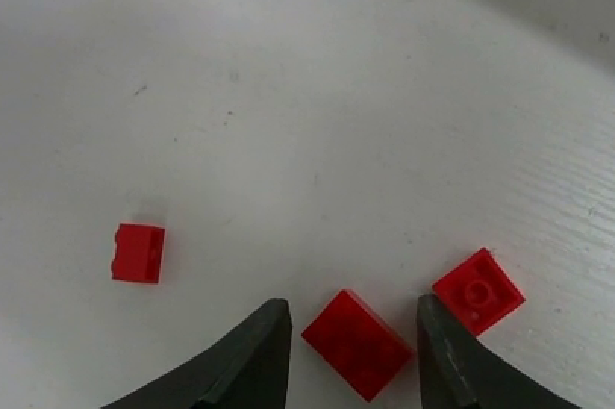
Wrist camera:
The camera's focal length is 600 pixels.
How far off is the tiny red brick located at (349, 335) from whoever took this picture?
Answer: Approximately 15.3 cm.
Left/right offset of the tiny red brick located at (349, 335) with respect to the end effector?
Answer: Should be 0.1 cm to the left.
